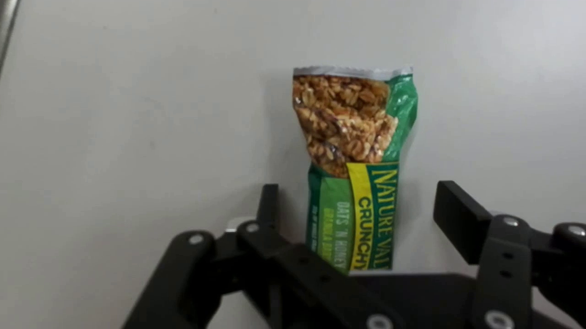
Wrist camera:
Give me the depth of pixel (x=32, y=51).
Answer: 144 millimetres
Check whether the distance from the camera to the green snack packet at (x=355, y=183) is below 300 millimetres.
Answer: yes
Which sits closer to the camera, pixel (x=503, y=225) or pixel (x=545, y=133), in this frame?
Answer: pixel (x=503, y=225)
